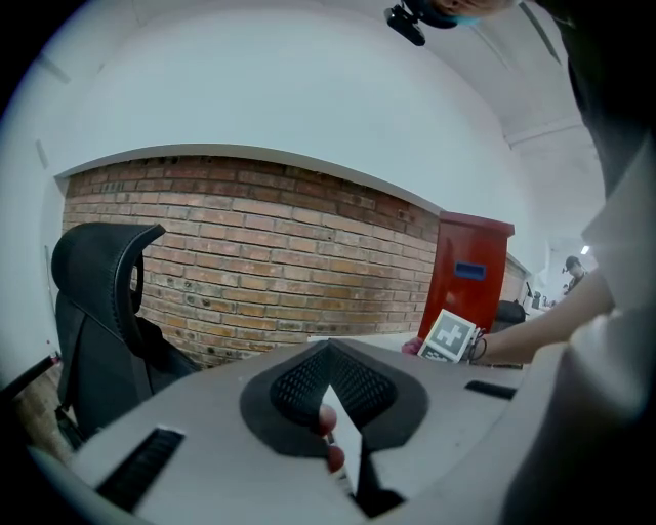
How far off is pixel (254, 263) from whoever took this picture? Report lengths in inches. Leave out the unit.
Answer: 22.1
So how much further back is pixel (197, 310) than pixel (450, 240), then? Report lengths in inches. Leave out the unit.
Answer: 7.3
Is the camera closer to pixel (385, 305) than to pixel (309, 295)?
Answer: no
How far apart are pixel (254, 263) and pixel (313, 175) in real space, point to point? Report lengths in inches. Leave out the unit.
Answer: 16.5
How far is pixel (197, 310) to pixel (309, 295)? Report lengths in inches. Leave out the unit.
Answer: 18.8
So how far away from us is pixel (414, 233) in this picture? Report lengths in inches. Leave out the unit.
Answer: 29.1
